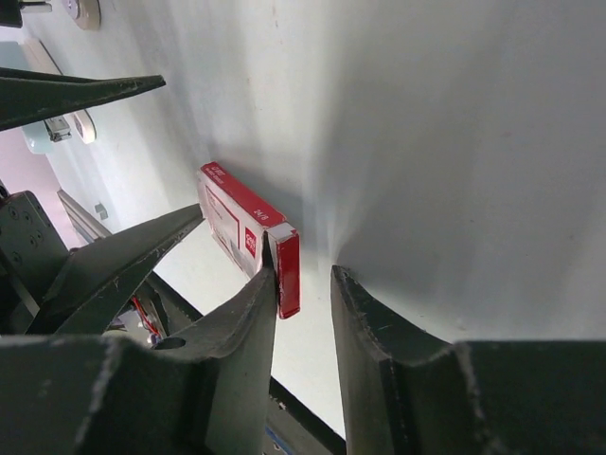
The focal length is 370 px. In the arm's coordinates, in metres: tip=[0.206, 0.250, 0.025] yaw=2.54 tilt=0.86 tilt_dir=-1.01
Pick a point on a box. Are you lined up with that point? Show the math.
Box: pixel (239, 215)
Spot straight below the gripper: (304, 271)
Error right in the image ≈ -0.029 m
Error up in the image ≈ 0.018 m
Image right, in the arm's axes = (cos(yaw), sin(yaw)) = (cos(2.54), sin(2.54)) = (-0.824, 0.566)
Image up, in the arm's axes = (-sin(yaw), cos(yaw)) = (-0.566, -0.824)
Move = error right × image right + error up × image up = -0.029 × (-0.824, 0.566) + 0.018 × (-0.566, -0.824) = (0.014, -0.031) m
Target = tip + move = (0.206, 0.250) + (0.014, -0.031) = (0.220, 0.219) m
Distance to move = √(0.014² + (-0.031)²) = 0.034 m
Lined up (within 0.02 m)? 0.034 ≥ 0.02, so no
